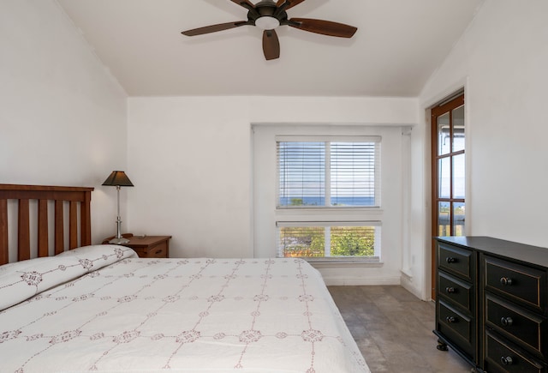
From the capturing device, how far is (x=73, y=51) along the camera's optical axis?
2.82m

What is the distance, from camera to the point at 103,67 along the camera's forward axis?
326 centimetres

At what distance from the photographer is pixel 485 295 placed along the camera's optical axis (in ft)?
6.21

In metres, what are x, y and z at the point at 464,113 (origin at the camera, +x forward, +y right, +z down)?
(2.84, 1.72, -0.66)

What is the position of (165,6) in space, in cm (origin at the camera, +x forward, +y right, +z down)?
(266, -91, -152)

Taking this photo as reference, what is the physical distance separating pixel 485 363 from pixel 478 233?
1.02 m

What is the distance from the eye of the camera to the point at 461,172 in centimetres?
293

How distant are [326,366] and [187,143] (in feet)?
10.3

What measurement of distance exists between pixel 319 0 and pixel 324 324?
2.43 m

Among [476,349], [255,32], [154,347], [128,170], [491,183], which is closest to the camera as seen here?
[154,347]

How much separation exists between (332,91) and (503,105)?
1.75 m

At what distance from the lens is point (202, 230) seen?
375cm

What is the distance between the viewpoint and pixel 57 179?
2586 mm

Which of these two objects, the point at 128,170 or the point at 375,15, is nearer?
the point at 375,15

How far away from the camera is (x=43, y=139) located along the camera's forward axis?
2434 mm

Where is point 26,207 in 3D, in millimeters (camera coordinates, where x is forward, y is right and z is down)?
(2217, -1745, 151)

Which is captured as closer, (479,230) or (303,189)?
(479,230)

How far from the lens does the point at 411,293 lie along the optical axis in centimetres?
376

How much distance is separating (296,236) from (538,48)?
2.98 metres

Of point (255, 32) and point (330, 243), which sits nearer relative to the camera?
point (255, 32)

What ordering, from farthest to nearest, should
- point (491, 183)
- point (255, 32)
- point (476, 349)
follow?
point (255, 32) > point (491, 183) > point (476, 349)

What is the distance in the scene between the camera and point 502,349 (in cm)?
176

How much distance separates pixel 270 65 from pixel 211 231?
1.98 m
